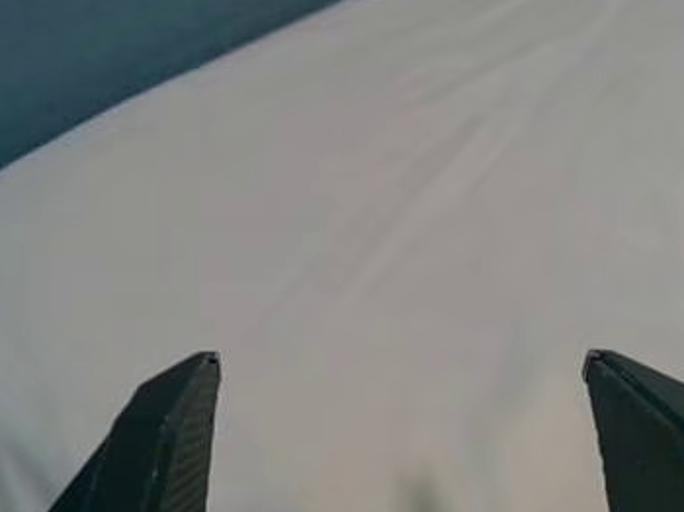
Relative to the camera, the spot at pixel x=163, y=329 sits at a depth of twenty-four centimetres.
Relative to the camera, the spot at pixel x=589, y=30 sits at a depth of forty-six centimetres.
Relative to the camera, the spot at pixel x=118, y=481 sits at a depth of eight centimetres.
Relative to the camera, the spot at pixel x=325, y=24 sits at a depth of forty-five centimetres.
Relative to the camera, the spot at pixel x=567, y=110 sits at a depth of thirty-seven centimetres.
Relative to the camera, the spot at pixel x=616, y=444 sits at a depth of ten centimetres.
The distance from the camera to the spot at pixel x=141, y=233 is twenty-eight centimetres.
